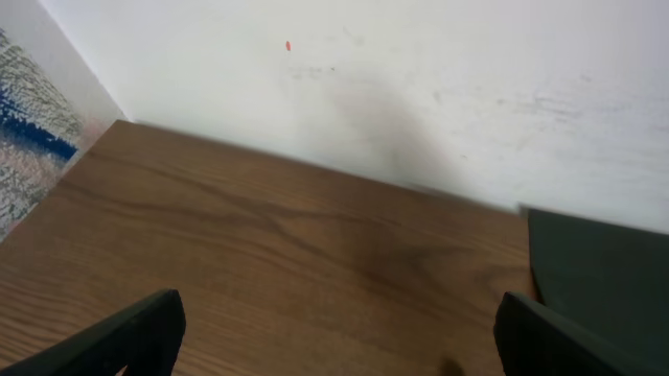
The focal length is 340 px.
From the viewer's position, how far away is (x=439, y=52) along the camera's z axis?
1.132 ft

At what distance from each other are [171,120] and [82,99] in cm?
13.5

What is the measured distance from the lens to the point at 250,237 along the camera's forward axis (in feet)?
1.45

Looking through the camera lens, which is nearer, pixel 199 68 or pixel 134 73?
pixel 199 68

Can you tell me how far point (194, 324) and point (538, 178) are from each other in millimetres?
454

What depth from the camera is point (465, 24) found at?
31.6cm

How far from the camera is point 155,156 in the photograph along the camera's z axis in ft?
1.72

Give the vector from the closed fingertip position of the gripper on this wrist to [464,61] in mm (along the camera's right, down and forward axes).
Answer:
(130, -163, 247)

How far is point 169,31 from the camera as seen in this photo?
0.43 meters

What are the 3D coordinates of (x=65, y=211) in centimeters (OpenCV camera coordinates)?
(-38.3, 3.2, 47.3)

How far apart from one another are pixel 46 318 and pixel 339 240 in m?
0.35

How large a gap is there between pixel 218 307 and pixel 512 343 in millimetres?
369

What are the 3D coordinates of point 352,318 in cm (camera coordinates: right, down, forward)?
(1.7, 14.5, 38.1)

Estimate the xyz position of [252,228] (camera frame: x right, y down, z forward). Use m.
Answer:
(-0.112, 0.052, 0.448)

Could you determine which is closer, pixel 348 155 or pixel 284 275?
pixel 284 275

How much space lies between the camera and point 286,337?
37.1cm

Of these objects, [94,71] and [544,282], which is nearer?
[544,282]

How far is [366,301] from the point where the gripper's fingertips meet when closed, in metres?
0.31

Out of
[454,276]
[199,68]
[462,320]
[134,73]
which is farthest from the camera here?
[134,73]

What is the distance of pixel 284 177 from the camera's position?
49.4cm

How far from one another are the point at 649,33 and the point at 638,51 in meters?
0.02

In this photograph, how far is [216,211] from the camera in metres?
0.47

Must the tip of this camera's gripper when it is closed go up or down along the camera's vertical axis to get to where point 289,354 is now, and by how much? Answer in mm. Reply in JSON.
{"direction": "down", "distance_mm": 144}

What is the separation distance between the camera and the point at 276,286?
0.40m

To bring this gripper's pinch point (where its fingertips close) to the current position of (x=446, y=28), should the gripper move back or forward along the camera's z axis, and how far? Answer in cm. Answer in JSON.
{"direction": "forward", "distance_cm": 22.8}

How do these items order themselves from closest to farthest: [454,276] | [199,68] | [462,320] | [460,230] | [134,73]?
[462,320]
[454,276]
[460,230]
[199,68]
[134,73]

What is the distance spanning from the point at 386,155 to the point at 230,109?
244 mm
